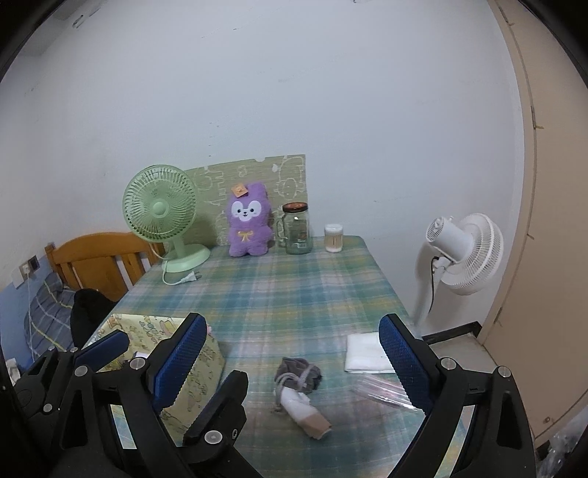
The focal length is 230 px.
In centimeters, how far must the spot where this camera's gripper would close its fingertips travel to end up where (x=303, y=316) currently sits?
31.2

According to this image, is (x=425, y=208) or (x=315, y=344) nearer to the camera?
(x=315, y=344)

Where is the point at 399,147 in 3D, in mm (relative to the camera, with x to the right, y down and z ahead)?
(360, -355, 640)

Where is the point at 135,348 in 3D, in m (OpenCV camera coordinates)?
(-0.292, 0.177, 0.320)

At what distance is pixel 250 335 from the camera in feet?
1.284

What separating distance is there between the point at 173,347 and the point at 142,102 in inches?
35.19

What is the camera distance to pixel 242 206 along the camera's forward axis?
662mm

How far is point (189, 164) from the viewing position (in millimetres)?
665

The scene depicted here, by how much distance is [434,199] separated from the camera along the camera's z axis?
2.337 feet

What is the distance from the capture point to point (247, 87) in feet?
1.843

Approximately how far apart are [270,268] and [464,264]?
615mm

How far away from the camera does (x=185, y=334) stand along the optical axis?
89 mm

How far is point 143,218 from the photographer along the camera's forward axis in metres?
0.511

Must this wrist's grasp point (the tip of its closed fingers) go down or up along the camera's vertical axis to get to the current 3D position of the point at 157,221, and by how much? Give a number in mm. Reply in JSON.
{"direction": "up", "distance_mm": 121}

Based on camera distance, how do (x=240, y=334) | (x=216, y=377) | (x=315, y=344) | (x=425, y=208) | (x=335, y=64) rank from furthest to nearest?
(x=425, y=208), (x=335, y=64), (x=240, y=334), (x=315, y=344), (x=216, y=377)

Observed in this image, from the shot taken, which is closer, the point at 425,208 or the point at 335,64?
the point at 335,64

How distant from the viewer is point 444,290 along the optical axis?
908 millimetres

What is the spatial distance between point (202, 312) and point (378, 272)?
1.407 feet

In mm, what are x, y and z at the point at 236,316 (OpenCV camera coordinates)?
(-114, 129, 443)

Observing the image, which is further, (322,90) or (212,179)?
(212,179)

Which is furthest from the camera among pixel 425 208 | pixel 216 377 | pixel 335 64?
pixel 425 208

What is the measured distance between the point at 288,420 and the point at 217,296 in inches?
13.60

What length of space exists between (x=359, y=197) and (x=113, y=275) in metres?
1.115

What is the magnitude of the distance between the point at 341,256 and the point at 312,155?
324mm

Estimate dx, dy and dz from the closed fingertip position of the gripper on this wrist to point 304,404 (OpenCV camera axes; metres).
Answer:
(0.015, 0.160, 0.119)

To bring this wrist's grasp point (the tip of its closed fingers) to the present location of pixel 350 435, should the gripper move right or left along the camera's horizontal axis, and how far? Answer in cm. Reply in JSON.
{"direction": "right", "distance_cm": 7.1}

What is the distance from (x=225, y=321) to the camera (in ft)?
1.407
